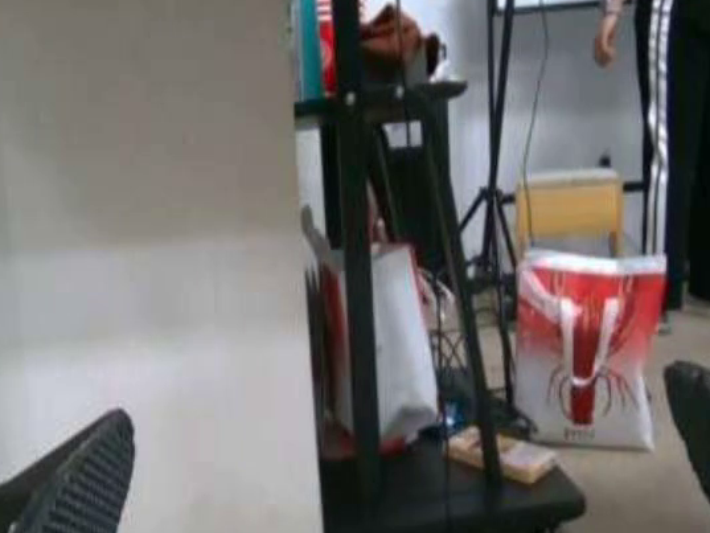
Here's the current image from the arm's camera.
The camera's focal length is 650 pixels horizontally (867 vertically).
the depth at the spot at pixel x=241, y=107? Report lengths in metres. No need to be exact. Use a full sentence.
Looking through the camera, the spot at pixel x=241, y=107 is about 0.84 m away.
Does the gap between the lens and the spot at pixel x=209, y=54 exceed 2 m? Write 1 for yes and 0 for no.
0
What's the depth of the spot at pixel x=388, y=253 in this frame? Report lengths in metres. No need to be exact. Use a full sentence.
The scene depth at the spot at pixel x=388, y=253 is 1.13 m.
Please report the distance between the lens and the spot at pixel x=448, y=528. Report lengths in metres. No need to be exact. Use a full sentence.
Seen from the camera, the spot at pixel x=448, y=528 lies at a depth of 0.99 m.
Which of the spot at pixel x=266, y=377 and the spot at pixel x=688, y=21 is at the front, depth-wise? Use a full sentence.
Depth-wise, of the spot at pixel x=266, y=377 and the spot at pixel x=688, y=21, the nearer is the spot at pixel x=266, y=377.
